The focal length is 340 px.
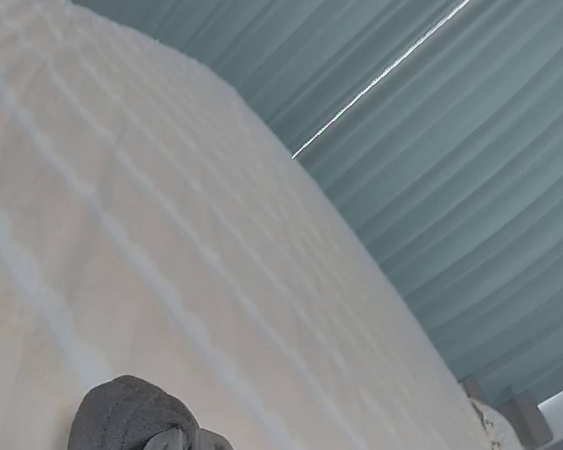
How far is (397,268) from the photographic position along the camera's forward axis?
4.942 feet

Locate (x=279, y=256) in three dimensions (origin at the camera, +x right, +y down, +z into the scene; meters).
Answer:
(-0.002, 0.037, 0.407)

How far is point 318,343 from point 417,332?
2.553 ft

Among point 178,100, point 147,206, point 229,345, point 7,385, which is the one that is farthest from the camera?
point 178,100

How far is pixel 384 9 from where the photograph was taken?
1306 millimetres

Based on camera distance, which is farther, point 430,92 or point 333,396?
point 430,92

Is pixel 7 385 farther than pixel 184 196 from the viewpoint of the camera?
No

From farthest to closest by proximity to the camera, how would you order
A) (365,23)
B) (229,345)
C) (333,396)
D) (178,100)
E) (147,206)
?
(365,23)
(178,100)
(333,396)
(147,206)
(229,345)

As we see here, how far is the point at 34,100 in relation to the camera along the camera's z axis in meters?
0.210

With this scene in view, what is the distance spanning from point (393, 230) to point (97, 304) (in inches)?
56.95

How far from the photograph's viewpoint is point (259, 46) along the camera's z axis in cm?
143.5

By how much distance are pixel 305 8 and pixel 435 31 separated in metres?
0.535

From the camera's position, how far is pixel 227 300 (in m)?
0.254

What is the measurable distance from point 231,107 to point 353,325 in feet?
2.079

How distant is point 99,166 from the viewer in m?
0.227

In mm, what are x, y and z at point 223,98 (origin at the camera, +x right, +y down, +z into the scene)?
(-141, -333, 867)

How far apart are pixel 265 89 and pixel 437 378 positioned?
126.1cm

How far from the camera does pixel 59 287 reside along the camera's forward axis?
0.449 feet

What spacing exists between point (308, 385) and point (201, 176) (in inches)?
9.68

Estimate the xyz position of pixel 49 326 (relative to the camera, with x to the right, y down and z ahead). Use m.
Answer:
(-0.099, 0.044, 0.119)

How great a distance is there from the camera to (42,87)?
0.229 metres

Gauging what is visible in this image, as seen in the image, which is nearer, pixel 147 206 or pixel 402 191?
pixel 147 206

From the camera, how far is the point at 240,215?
0.394m
